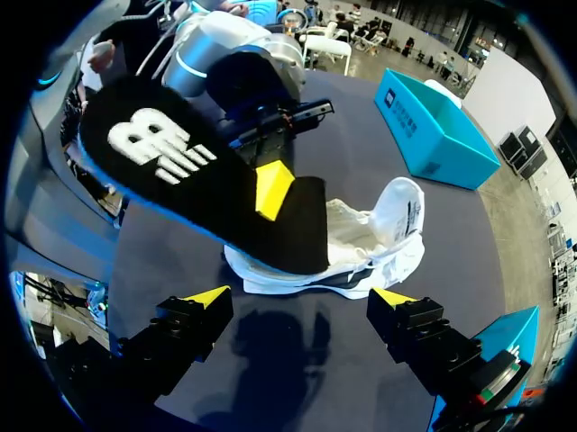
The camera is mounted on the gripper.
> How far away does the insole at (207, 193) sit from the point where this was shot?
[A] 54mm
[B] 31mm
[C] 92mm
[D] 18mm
[C]
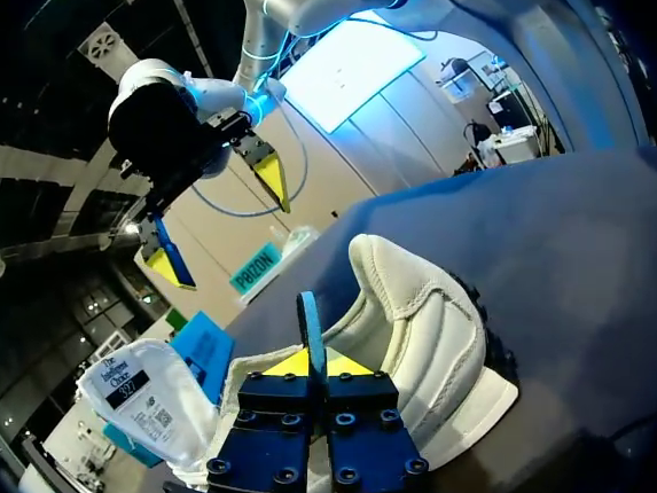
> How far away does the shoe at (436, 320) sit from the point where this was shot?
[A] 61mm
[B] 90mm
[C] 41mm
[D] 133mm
[B]
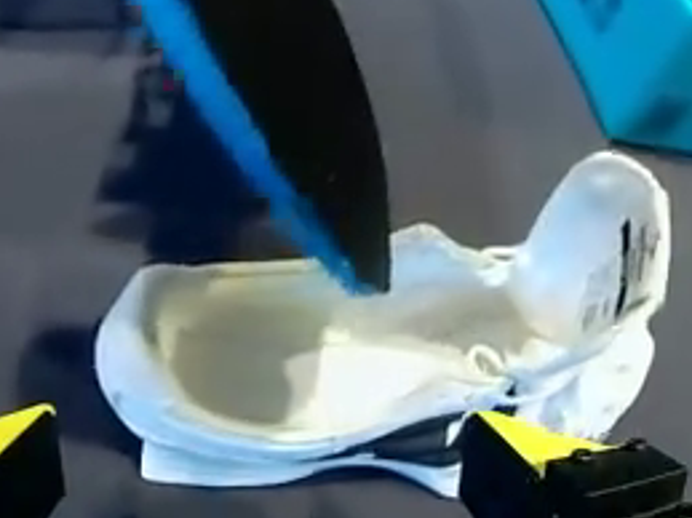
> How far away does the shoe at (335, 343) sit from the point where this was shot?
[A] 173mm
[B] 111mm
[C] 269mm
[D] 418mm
[C]
